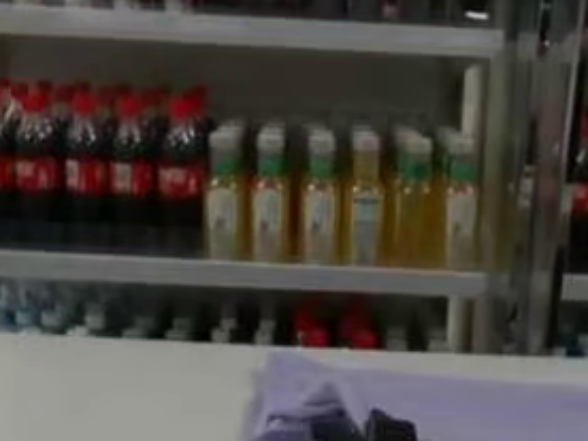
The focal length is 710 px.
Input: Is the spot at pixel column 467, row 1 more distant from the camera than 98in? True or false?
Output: false
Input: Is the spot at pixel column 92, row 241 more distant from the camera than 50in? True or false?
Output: false
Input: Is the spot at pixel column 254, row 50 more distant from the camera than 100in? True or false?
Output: false
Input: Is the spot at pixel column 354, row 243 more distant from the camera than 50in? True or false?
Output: false
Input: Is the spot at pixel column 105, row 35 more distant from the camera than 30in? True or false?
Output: true
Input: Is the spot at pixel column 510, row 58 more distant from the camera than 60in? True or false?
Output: false
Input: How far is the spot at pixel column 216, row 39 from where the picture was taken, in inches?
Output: About 40.6in.
